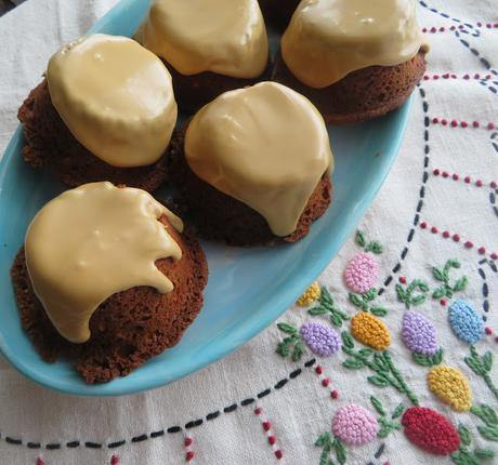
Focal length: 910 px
Planning a pinch grasp on the glazed cupcake top at (x=95, y=251): how wide is it (m)?
Roughly 0.05 meters
Planning a pinch grasp on the coffee cake muffin at (x=106, y=279): how wide is it (m)?
Roughly 0.07 meters
What is the longest measurement of the green embroidered stem at (x=376, y=367) (m)?
Roughly 0.04 meters
Give the depth of the glazed cupcake top at (x=95, y=251) relative to the camera. Answer in m.
Roughly 0.32 meters
I want to know how far the embroidered oval motif at (x=430, y=430) is from the camera. Answer in m.
Roughly 0.36 meters
The coffee cake muffin at (x=106, y=279) to the embroidered oval motif at (x=430, y=430), how far (m)?
Roughly 0.14 meters
